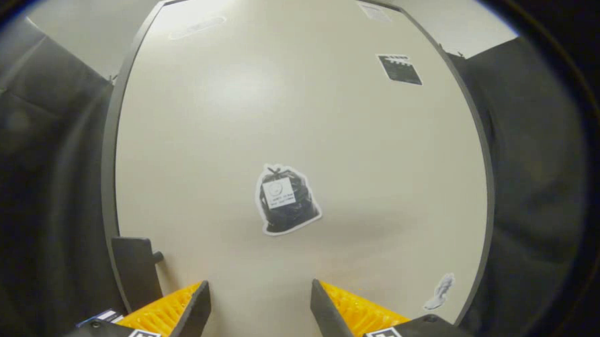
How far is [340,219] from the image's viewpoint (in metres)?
0.148

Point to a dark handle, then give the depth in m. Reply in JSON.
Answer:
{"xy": [137, 272], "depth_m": 0.093}

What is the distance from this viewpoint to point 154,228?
131mm

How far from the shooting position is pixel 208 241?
0.135 meters

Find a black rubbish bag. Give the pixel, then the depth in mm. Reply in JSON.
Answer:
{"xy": [287, 200], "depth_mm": 146}

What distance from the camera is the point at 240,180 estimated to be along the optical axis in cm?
14.5

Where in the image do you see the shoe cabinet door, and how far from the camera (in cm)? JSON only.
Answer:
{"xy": [296, 148], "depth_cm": 15.4}

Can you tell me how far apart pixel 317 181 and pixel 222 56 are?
0.148 m

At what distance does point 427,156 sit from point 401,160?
29mm

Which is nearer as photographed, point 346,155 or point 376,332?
point 376,332

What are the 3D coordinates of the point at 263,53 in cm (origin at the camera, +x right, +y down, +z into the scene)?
(-2.7, -11.8, 16.8)

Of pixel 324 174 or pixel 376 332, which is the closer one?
pixel 376 332

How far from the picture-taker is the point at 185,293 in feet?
0.347

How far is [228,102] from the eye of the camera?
156mm

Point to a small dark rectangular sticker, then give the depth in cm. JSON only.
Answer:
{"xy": [399, 70], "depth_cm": 18.0}

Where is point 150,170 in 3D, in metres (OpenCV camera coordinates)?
(-0.112, -0.002, 0.139)

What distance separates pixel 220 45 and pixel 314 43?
0.285ft

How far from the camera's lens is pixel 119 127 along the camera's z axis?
0.471 feet

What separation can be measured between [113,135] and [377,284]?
0.265m

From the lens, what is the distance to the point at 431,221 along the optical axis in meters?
0.154

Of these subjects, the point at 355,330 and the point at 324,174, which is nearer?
the point at 355,330
